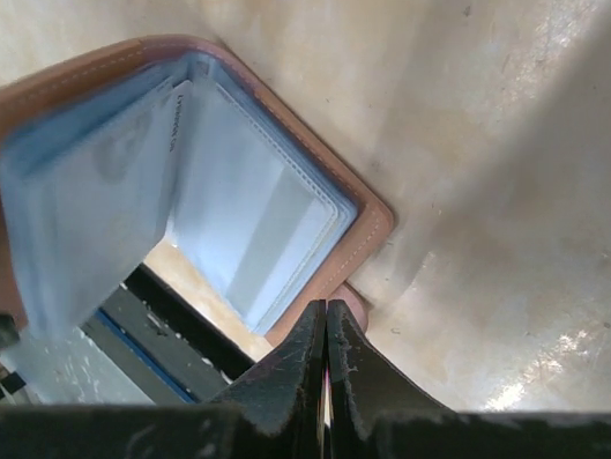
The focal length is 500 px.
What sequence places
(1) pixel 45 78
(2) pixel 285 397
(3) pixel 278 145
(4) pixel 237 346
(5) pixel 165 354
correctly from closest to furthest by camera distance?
(2) pixel 285 397 → (1) pixel 45 78 → (3) pixel 278 145 → (4) pixel 237 346 → (5) pixel 165 354

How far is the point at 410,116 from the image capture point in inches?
4.91

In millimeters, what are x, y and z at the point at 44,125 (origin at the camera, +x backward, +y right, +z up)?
(-119, -60, 24)

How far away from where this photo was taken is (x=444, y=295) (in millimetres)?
147

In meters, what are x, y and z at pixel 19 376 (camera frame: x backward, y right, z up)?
(-0.755, -0.420, -0.216)

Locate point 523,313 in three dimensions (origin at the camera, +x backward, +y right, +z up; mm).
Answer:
(-132, 60, -23)

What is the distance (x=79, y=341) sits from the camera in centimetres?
43.4

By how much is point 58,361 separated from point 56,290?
43.7cm

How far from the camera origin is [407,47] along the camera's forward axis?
11.7cm

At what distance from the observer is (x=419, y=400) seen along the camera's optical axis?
7.8 centimetres

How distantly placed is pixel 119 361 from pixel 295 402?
34.4 cm

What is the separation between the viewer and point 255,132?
0.497ft

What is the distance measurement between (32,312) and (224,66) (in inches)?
3.62

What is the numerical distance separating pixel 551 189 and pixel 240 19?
97 millimetres

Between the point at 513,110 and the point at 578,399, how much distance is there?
85 mm

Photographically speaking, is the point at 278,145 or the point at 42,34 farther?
the point at 42,34

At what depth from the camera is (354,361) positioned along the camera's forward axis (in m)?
0.10

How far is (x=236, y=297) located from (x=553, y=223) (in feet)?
0.42

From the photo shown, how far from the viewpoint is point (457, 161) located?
0.402 feet

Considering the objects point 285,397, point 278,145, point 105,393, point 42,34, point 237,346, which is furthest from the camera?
point 105,393

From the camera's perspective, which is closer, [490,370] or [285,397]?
[285,397]

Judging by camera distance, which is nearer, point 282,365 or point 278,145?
point 282,365

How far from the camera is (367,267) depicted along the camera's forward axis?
0.16 meters
